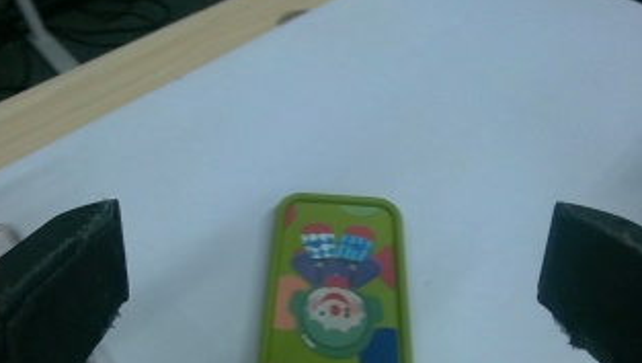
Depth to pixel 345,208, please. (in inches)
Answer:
It's roughly 11in from the lens.
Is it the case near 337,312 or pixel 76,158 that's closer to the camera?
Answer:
Looks like the case near 337,312.
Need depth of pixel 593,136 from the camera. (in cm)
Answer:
I'd estimate 34cm.
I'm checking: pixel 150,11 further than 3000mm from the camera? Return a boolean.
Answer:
False
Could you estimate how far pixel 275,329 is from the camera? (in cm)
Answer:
It's 22cm away.
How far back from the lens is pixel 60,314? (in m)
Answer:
I'd estimate 0.06m.
